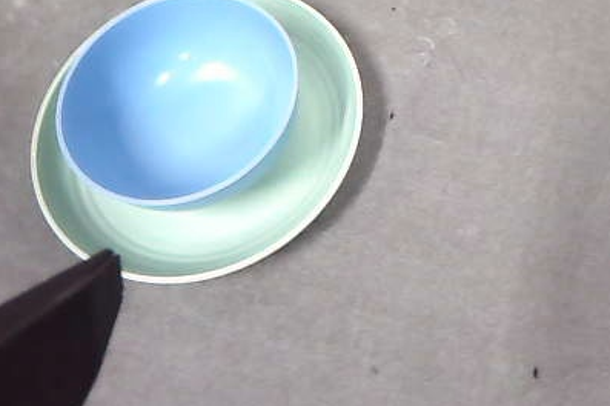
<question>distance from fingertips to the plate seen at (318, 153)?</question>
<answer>It measures 0.302 metres.</answer>
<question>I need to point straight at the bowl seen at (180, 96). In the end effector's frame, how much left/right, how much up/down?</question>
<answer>It's 0.127 metres left and 0.086 metres down.</answer>
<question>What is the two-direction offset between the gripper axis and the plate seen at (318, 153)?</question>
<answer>Go 0.035 metres left and 0.109 metres down.</answer>
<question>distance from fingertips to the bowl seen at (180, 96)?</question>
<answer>It measures 0.353 metres.</answer>
